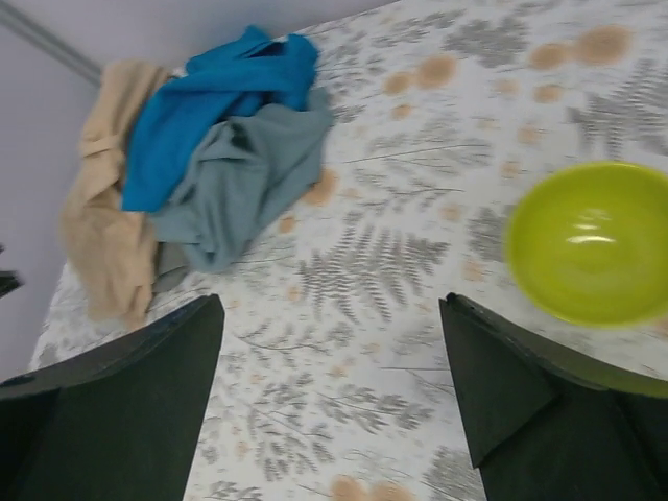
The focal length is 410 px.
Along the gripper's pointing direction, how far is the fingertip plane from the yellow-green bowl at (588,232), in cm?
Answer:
11.5 cm
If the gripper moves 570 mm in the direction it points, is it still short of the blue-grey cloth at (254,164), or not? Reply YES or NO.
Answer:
NO
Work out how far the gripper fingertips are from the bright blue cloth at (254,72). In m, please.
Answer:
0.363 m
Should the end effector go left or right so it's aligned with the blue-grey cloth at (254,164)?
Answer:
Left
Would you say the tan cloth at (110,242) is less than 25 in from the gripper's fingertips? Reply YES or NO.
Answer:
YES
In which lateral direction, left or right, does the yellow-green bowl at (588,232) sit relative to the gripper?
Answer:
Right
